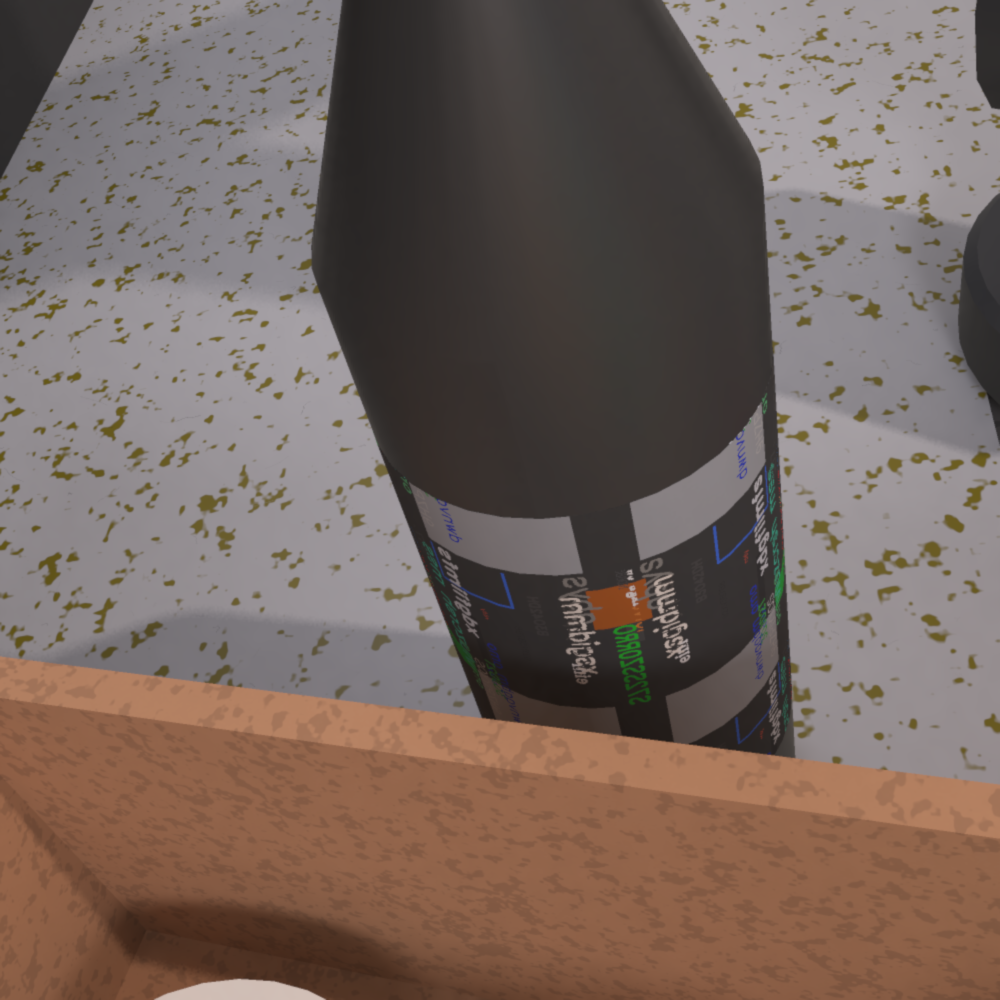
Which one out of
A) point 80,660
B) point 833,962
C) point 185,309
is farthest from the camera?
point 185,309

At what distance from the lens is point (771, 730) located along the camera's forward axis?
28.9cm

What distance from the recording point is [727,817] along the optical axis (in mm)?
208

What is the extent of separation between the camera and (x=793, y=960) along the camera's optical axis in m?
0.245

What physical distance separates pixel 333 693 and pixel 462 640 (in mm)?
133

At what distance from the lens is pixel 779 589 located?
265mm

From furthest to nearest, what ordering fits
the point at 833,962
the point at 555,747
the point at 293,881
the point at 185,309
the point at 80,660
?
the point at 185,309 > the point at 80,660 > the point at 293,881 > the point at 833,962 > the point at 555,747

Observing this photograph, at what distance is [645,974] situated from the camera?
270mm

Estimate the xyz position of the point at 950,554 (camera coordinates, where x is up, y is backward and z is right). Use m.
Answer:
(-0.016, -0.374, 0.133)

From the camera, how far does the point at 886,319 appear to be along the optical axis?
0.447m

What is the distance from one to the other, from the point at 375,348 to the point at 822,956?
142mm

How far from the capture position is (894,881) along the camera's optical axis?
210 mm

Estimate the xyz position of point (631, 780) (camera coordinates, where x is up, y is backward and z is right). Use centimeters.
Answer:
(-4.6, -21.0, 2.2)

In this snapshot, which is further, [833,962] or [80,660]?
[80,660]

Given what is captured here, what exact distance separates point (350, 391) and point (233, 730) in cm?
25.9

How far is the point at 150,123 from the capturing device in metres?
0.653

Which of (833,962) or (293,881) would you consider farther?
(293,881)

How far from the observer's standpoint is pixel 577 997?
29.2 centimetres

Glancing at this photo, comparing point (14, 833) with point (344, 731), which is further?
point (14, 833)

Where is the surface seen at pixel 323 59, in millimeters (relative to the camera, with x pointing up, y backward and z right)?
(230, -662, -92)

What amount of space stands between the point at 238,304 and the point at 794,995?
1.211 feet

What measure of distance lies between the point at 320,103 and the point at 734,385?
0.477 meters

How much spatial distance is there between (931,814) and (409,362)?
106mm
